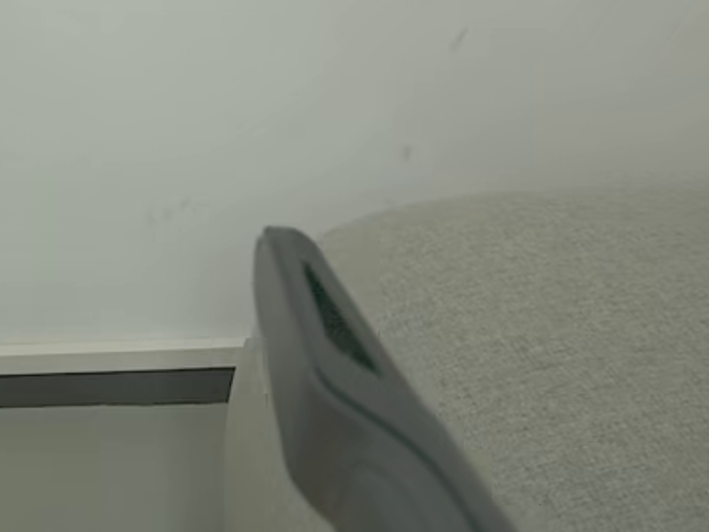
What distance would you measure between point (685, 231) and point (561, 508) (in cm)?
17.6

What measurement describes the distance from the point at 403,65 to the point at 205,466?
37.3 cm

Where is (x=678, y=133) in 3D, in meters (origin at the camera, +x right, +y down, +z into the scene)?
(0.250, -0.108, 0.777)

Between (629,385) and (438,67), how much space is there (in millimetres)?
400

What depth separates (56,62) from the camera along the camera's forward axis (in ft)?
2.025

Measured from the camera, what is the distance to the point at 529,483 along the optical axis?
1.045 ft

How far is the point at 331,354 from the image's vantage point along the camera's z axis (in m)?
0.092

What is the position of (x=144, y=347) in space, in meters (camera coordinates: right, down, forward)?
(-0.189, 0.076, 0.777)

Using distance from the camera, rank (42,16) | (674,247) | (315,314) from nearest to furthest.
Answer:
(315,314)
(674,247)
(42,16)

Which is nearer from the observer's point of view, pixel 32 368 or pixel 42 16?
pixel 42 16

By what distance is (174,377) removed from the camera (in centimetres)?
79.8

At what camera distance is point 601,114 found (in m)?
0.750

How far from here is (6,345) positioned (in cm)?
74.7

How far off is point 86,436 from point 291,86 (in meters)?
0.363

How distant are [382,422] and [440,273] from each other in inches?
13.09

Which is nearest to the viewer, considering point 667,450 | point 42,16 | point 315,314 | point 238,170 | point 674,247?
point 315,314

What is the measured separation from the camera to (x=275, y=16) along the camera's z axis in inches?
25.26

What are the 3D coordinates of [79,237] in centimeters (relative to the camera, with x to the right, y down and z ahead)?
(-22.9, -2.3, 70.4)

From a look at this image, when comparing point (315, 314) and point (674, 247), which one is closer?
point (315, 314)

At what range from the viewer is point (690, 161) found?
79.4 centimetres

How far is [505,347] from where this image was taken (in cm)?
36.9

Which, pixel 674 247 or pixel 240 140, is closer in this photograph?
pixel 674 247

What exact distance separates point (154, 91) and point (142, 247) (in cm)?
14.4
